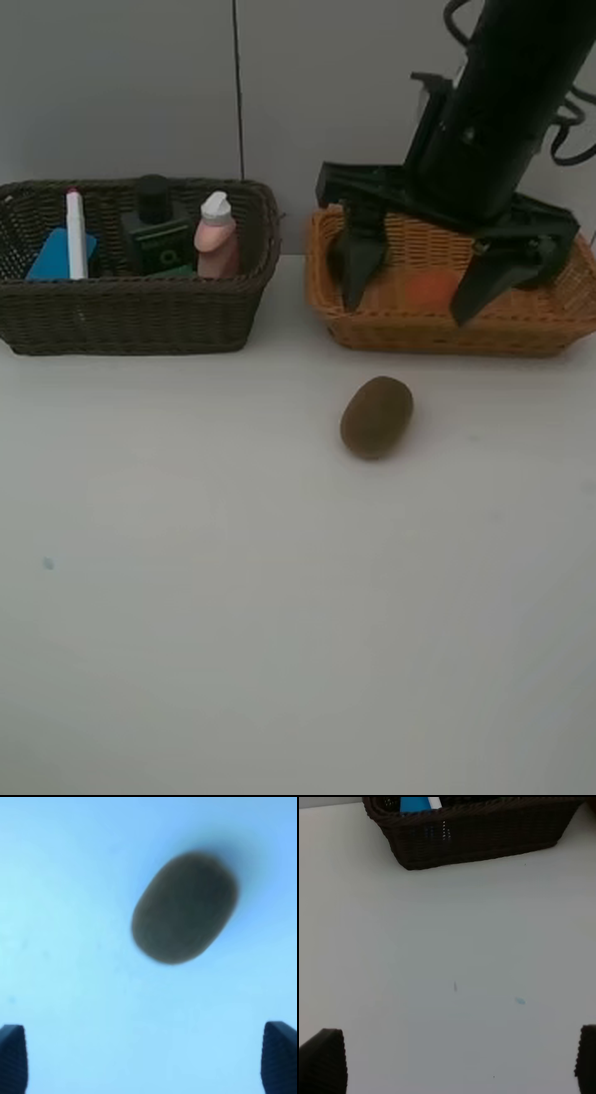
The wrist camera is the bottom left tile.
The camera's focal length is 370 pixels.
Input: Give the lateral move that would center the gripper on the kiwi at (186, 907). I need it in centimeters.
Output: Approximately 2.7 centimetres to the right.
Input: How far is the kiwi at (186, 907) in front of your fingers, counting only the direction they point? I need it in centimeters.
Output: Around 11.1 centimetres forward.
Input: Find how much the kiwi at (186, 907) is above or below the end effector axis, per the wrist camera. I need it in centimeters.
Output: Go 1.3 centimetres up.
